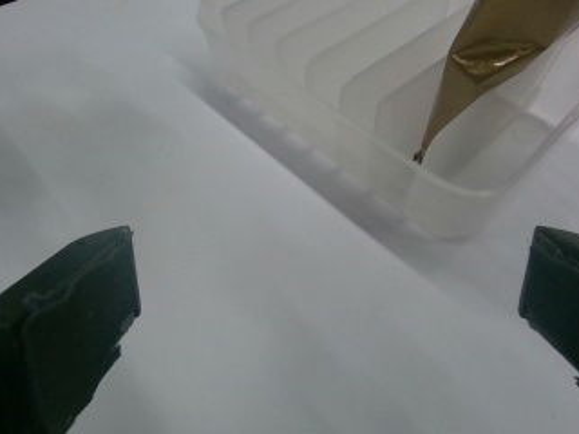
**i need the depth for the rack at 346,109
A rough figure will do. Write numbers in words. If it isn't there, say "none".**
Twenty centimetres

